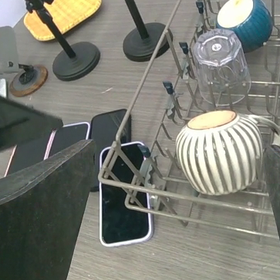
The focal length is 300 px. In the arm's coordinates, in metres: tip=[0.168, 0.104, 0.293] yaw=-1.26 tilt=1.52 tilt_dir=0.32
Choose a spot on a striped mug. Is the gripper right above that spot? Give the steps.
Striped mug: pixel (220, 150)
Going straight down, the gripper lands at: (239, 265)
Error right in the picture ≈ 0.004 m
Error up in the picture ≈ 0.083 m
Picture right, in the arm's axes = (cos(yaw), sin(yaw)) = (cos(-1.26), sin(-1.26)) = (0.306, -0.952)
Picture up, in the arm's axes = (-sin(yaw), cos(yaw)) = (0.952, 0.306)
Move = error right * picture right + error up * picture up = 0.004 * (0.306, -0.952) + 0.083 * (0.952, 0.306) = (0.080, 0.022) m
Goal = tip + move = (0.168, 0.104) + (0.080, 0.022) = (0.248, 0.126) m
Distance to move = sqrt(0.080^2 + 0.022^2) = 0.083 m
Lined up (within 0.02 m)? 0.083 >= 0.02, so no
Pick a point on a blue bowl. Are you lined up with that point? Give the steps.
Blue bowl: pixel (244, 18)
Going straight down, the gripper lands at: (239, 265)
Error right in the picture ≈ 0.054 m
Error up in the picture ≈ 0.310 m
Picture right, in the arm's axes = (cos(yaw), sin(yaw)) = (cos(-1.26), sin(-1.26)) = (0.306, -0.952)
Picture up, in the arm's axes = (-sin(yaw), cos(yaw)) = (0.952, 0.306)
Move = error right * picture right + error up * picture up = 0.054 * (0.306, -0.952) + 0.310 * (0.952, 0.306) = (0.312, 0.043) m
Goal = tip + move = (0.168, 0.104) + (0.312, 0.043) = (0.480, 0.147) m
Distance to move = sqrt(0.312^2 + 0.043^2) = 0.315 m
Lined up (within 0.02 m)? 0.315 >= 0.02, so no
